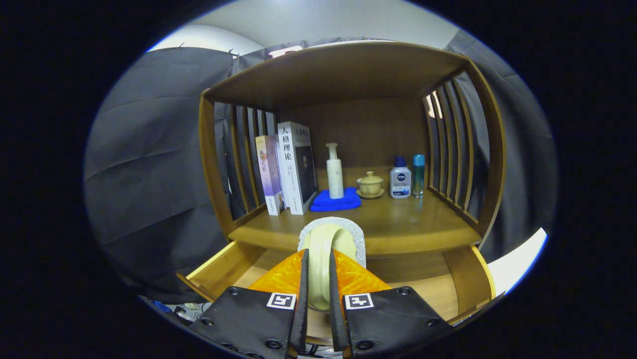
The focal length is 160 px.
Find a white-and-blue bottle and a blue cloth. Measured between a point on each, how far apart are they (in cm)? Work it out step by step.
White-and-blue bottle: pixel (399, 173), depth ≈ 41.8 cm
Blue cloth: pixel (324, 205), depth ≈ 42.2 cm
Offset across the image ≈ 23.0 cm
Depth offset = 42.2 − 41.8 = 0.4 cm
Distance = √(offset across the image² + depth offset²) = √(23.0² + 0.4²) = 23.0 cm
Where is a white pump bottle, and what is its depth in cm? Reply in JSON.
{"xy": [335, 170], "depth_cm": 45.4}
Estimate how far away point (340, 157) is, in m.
0.543
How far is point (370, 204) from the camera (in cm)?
43.0
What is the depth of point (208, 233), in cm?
71.0
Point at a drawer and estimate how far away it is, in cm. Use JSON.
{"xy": [229, 268], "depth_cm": 27.7}
